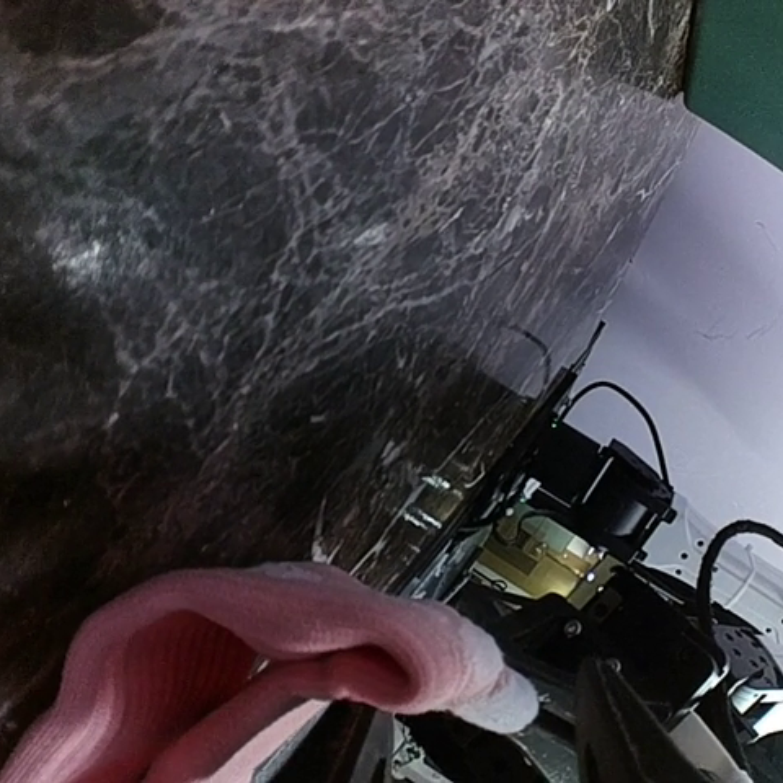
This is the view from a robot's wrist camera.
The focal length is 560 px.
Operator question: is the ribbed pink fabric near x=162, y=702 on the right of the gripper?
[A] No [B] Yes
A
